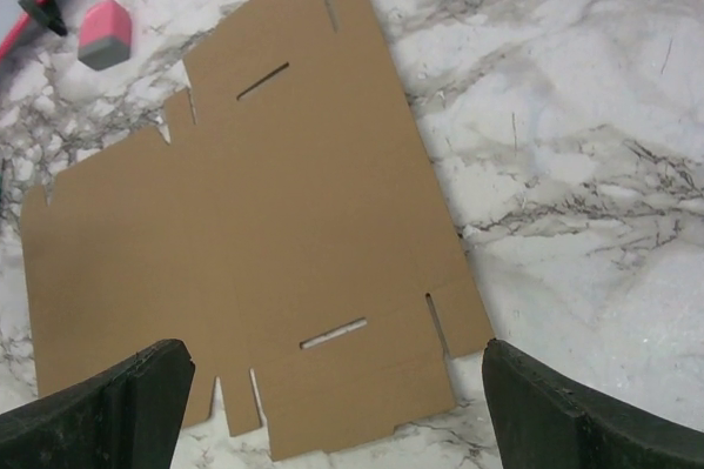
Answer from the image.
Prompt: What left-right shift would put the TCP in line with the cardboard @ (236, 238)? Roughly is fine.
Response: 8 centimetres to the left

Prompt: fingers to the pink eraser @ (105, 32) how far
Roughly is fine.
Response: 42 centimetres

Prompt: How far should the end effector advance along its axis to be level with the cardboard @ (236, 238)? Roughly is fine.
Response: 18 centimetres

